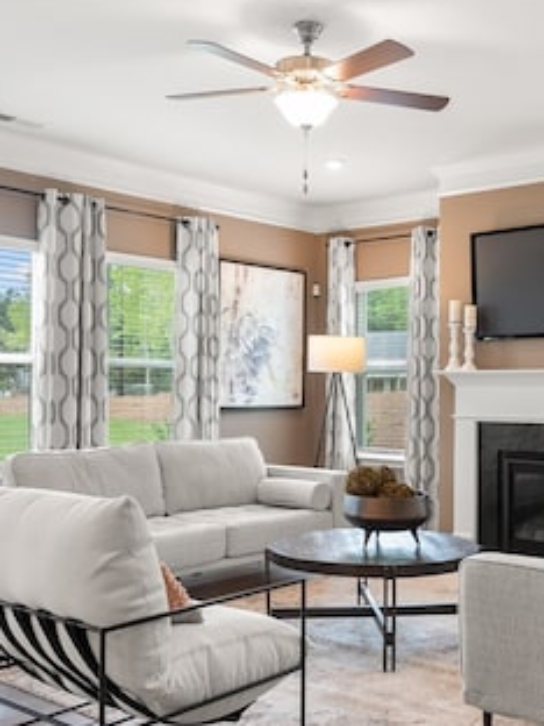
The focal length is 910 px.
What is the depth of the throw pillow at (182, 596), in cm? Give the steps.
Edges: (164, 564), (179, 624)
True size ~ 18.3 cm
Size in the image = sqrt((179 - 164)**2 + (624 - 564)**2) = 62 px
Depth = focal length * true size / size in the image = 910 * 18.3 / 62 = 268.6 cm
